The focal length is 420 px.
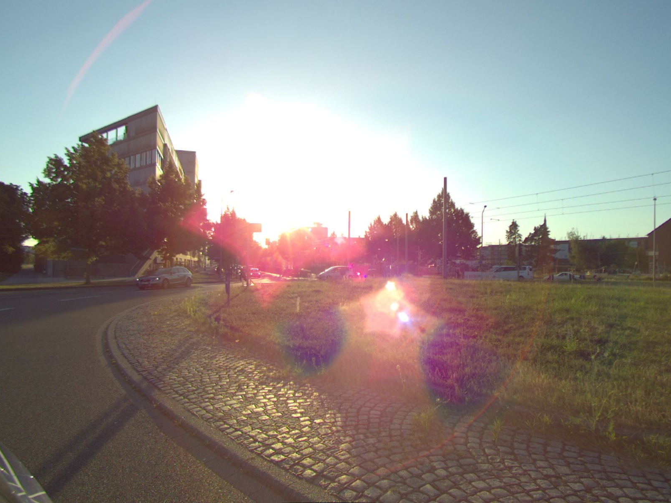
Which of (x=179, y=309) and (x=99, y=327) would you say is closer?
(x=99, y=327)

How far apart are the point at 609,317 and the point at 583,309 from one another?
1736mm

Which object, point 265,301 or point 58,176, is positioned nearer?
point 265,301

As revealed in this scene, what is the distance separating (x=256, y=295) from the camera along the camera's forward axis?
16.5 m

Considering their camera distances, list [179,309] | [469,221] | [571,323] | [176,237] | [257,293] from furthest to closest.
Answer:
[469,221] > [176,237] > [257,293] > [179,309] > [571,323]

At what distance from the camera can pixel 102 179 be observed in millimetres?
36516

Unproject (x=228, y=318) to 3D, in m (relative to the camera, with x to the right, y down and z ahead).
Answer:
(-2.41, 1.47, 9.45)

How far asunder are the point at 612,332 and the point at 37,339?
34.6 ft

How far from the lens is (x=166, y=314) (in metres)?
11.4

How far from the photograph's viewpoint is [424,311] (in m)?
9.93

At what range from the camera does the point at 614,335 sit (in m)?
6.79

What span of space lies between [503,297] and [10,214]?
109ft

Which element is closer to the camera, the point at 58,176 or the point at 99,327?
the point at 99,327

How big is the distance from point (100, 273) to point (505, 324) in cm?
6336

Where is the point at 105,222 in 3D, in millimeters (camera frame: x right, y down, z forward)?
(-19882, -2468, 36247)

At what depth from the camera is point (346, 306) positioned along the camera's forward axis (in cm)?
1108

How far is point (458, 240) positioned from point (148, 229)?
1840 inches

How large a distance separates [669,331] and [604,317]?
5.75 ft

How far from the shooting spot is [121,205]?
3590cm

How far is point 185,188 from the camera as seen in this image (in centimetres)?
4401

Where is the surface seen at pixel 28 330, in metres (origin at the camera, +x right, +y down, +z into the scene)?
(-6.89, 1.72, 9.38)

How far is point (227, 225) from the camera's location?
72633mm

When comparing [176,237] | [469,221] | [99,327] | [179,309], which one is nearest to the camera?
[99,327]
